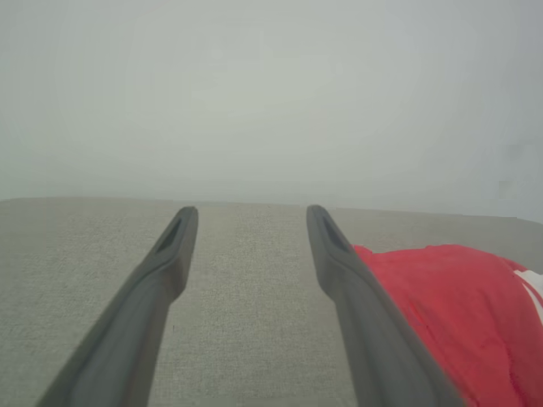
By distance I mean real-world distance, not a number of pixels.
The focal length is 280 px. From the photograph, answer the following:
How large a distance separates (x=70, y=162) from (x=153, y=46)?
29.3 centimetres

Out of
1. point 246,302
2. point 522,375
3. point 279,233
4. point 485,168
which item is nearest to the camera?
point 522,375

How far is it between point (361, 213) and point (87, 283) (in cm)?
40.9

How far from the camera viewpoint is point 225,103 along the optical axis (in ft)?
1.748

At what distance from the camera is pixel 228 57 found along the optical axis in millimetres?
495

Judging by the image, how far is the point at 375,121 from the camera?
1.957ft

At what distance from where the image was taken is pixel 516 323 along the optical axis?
19.5cm

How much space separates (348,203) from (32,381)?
2.070 feet

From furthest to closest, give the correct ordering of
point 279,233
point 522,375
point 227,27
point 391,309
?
point 227,27
point 279,233
point 522,375
point 391,309

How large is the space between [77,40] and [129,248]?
0.396m

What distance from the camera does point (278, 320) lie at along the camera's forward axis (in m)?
0.262

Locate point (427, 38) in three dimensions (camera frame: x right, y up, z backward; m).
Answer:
(0.308, 0.325, -0.532)

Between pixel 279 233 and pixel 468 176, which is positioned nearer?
pixel 279 233

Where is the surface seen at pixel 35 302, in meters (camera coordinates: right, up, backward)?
(-0.218, -0.092, -0.241)

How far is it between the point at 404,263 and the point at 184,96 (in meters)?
0.465

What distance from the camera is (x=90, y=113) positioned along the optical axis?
0.505m

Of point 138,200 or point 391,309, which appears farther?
point 138,200

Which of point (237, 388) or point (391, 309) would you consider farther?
point (237, 388)

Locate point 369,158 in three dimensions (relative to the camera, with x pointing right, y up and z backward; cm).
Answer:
(22.1, 10.3, -63.6)

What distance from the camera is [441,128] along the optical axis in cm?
62.7

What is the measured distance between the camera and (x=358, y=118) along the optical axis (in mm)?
588

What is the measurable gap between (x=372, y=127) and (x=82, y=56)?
1.904 ft

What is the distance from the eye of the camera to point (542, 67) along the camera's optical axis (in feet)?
1.942
